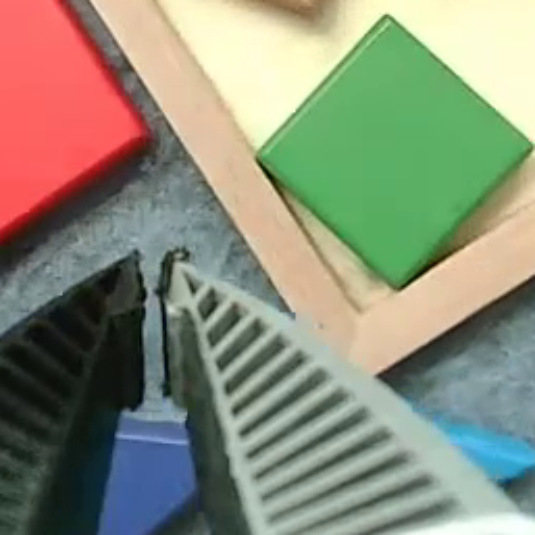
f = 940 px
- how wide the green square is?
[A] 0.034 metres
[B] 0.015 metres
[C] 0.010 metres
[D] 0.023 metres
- [A]
